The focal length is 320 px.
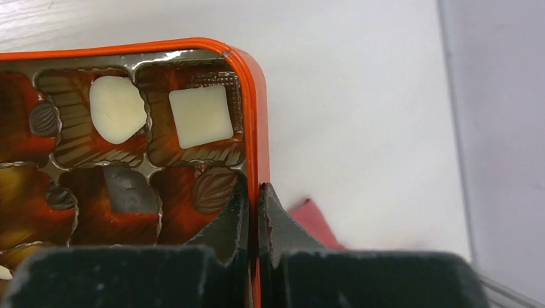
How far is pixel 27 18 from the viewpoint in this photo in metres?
0.22

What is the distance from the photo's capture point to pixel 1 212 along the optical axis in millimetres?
145

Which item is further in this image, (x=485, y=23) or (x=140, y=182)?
(x=485, y=23)

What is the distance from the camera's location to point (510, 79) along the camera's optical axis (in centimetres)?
39.7

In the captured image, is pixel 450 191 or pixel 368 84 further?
pixel 450 191

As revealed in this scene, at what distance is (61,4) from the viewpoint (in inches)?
8.82

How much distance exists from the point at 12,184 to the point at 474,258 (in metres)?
0.63

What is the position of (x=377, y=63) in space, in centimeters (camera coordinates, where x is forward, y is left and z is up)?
(37.0, -12.0, 10.4)

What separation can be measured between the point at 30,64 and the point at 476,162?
53.8 cm

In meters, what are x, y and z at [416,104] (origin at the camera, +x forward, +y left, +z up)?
(0.409, -0.182, 0.063)

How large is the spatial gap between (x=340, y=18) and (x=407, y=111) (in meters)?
0.15

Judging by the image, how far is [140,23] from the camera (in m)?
0.25

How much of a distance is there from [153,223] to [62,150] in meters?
0.05

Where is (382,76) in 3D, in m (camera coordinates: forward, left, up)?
(0.377, -0.128, 0.090)

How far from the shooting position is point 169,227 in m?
0.14

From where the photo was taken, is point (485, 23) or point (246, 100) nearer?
point (246, 100)

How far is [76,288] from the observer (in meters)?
0.03

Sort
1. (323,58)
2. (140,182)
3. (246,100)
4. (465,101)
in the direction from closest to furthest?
(246,100), (140,182), (323,58), (465,101)

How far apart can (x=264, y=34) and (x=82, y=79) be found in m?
0.20

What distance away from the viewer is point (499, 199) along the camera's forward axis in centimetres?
47.6

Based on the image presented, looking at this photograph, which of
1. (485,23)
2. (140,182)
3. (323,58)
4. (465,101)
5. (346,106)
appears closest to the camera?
(140,182)

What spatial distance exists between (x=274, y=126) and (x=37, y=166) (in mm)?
214

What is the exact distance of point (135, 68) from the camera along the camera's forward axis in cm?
11.8
